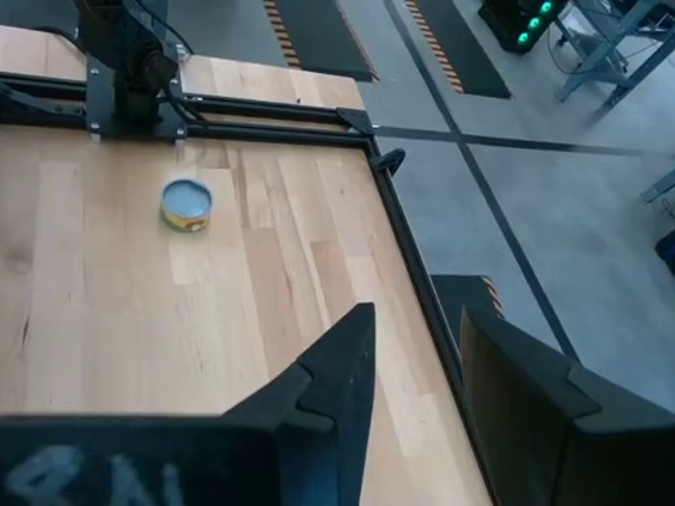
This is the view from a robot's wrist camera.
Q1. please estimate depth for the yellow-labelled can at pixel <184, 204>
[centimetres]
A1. 59.5 centimetres

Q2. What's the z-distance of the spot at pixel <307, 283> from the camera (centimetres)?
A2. 63.0 centimetres

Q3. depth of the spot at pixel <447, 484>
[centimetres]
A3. 54.4 centimetres

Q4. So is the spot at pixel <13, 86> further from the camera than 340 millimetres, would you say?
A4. Yes

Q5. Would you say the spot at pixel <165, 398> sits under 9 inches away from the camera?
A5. No

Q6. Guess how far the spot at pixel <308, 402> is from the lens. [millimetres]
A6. 61 millimetres

